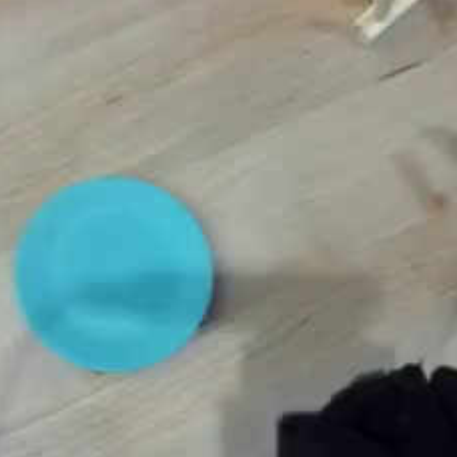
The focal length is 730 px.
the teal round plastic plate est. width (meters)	0.114
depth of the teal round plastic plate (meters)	0.429
